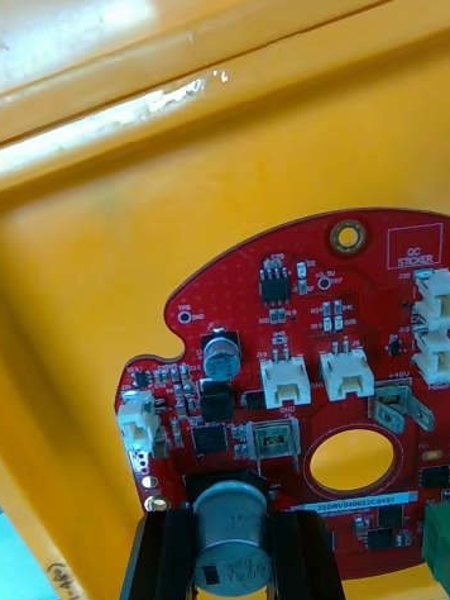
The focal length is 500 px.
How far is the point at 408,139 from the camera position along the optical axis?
0.250 m

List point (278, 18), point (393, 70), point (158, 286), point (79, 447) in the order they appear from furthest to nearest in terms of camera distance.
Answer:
point (79, 447)
point (158, 286)
point (393, 70)
point (278, 18)

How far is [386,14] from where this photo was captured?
0.173 m

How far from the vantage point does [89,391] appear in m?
0.304

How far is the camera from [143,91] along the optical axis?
183 mm

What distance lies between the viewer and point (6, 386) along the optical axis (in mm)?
268

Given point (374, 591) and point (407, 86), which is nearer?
point (407, 86)

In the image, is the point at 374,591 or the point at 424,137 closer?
the point at 424,137

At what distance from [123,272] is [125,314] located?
0.99 inches

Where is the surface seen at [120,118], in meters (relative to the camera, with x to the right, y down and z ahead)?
(-0.039, -0.068, 0.186)

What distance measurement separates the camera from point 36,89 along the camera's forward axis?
0.606 feet

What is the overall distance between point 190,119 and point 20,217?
0.125 m

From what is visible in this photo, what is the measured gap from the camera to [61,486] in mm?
287

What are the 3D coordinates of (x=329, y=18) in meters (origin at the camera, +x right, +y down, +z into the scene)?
(0.037, -0.100, 0.174)

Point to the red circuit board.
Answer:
(349,393)

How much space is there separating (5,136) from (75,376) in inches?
6.10

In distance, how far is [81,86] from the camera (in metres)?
0.183

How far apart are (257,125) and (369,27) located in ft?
0.269
